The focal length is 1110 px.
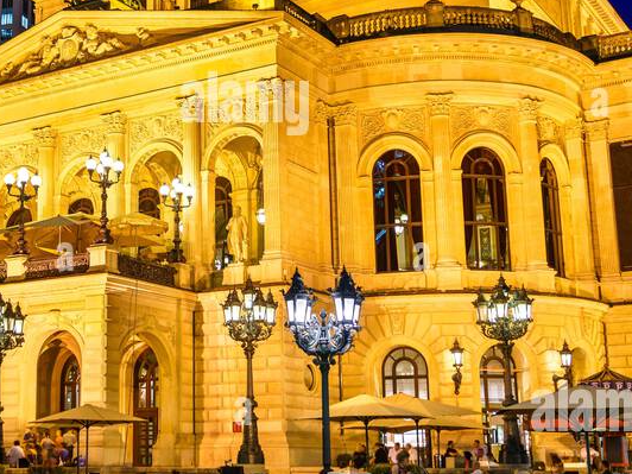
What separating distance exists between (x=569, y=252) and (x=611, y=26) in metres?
24.6

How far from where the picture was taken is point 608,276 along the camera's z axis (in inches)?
1669

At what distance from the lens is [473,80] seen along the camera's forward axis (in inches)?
1560

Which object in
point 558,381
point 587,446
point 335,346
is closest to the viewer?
point 335,346

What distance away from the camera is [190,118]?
39.0 m

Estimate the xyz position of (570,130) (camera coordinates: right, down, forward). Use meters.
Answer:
(9.66, -4.10, 42.69)

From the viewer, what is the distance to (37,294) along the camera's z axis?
3608 cm

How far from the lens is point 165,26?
4031 centimetres

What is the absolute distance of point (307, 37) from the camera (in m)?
38.6

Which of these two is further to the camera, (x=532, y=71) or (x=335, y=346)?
(x=532, y=71)

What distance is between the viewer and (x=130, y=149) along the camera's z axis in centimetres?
4082

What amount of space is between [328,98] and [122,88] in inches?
306

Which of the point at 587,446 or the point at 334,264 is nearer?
the point at 587,446

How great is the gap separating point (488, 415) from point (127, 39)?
19.0m

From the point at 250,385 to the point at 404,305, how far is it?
10604 millimetres

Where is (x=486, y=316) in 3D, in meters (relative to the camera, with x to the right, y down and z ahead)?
(3.98, 1.84, 26.54)

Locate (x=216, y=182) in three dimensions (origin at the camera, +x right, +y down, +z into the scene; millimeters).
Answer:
(-3799, -2095, 42112)

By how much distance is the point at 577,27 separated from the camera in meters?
55.3

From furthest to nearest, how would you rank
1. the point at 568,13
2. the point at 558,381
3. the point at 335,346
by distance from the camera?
1. the point at 568,13
2. the point at 558,381
3. the point at 335,346

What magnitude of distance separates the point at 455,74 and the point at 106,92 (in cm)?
1312

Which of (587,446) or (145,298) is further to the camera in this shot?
(145,298)

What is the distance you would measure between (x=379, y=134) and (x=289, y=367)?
9522 millimetres

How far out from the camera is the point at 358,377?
1513 inches
